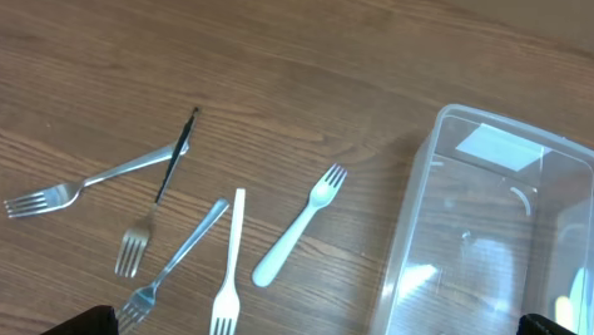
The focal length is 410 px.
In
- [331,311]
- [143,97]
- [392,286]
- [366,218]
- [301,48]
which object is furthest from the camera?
[301,48]

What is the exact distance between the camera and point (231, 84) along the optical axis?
50.7 centimetres

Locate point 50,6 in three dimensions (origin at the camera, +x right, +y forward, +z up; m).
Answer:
(-0.305, 0.527, 0.199)

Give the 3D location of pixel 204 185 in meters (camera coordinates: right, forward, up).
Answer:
(-0.103, 0.464, -0.020)

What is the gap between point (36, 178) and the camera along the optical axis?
1.494 feet

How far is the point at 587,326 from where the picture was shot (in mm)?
349

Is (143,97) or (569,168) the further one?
(143,97)

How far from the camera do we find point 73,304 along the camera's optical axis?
0.42m

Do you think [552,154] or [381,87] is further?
[381,87]

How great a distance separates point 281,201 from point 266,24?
0.24 m

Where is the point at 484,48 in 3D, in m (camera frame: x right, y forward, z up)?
(0.258, 0.550, 0.163)

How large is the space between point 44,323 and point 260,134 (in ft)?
0.96

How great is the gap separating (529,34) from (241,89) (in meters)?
0.41

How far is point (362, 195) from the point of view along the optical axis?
1.546 feet

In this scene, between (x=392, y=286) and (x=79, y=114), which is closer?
(x=392, y=286)

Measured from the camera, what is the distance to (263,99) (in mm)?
503

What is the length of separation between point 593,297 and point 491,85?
0.951 ft

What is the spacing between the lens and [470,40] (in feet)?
1.81

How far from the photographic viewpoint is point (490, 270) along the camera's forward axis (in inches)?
17.76

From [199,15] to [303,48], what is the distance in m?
0.14

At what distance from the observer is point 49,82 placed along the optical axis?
49.4cm

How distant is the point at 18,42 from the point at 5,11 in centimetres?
4.7

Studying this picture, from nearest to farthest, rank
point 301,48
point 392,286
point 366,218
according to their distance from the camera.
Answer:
1. point 392,286
2. point 366,218
3. point 301,48
